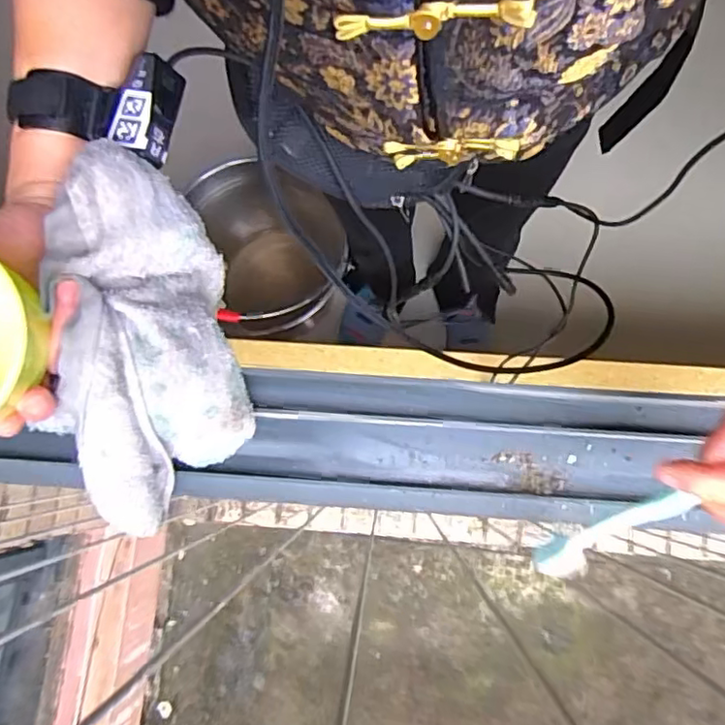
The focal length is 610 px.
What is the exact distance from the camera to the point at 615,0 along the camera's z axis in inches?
8.46

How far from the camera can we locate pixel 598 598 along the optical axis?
1447 millimetres

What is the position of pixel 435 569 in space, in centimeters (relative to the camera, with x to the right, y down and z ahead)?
(17.3, 47.3, 150.2)

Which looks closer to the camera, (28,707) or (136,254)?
(136,254)

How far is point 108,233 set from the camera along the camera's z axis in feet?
1.031

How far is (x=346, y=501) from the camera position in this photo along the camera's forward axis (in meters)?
0.405

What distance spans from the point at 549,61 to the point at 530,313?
3.144ft

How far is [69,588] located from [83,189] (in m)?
1.037

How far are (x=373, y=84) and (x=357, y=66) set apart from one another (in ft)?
0.046

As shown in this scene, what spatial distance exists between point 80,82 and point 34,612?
1025 mm

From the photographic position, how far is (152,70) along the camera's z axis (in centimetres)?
34.4

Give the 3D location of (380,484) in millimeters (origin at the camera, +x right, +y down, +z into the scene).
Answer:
(12, 73, 395)

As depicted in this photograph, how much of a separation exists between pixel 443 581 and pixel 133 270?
1.324 m

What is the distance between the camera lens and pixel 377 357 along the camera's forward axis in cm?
90.2

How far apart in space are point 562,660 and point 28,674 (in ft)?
3.573

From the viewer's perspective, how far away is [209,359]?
345 millimetres

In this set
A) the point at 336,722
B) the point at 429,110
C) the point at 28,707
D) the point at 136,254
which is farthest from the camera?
the point at 336,722

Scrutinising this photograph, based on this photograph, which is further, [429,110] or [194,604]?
[194,604]

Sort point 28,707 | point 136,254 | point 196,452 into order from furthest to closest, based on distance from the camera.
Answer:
point 28,707 → point 196,452 → point 136,254

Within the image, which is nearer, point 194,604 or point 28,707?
point 28,707

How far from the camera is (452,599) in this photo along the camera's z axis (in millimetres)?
1489

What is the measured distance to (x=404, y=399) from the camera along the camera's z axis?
1.329 feet

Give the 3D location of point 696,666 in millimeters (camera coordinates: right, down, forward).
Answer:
(764, 679, 1485)
